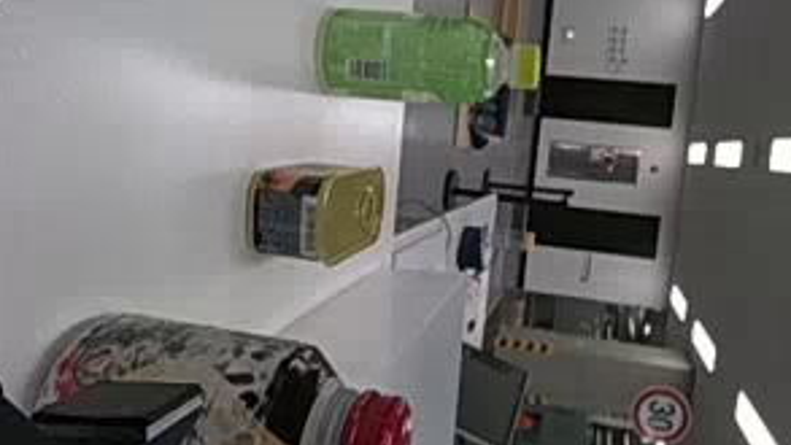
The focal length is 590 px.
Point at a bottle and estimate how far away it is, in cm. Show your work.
Pixel: (403, 57)
Endpoints: (318, 49), (538, 68)
Span in pixels = sqrt((538 - 318)^2 + (68 - 49)^2) = 221 px
Real span ≈ 15.0 cm
Depth = focal length * real span / span in pixels = 590 * 15.0 / 221 = 40.0 cm
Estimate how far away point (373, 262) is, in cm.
57.0
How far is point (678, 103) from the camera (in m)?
9.27
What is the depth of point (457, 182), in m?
4.95
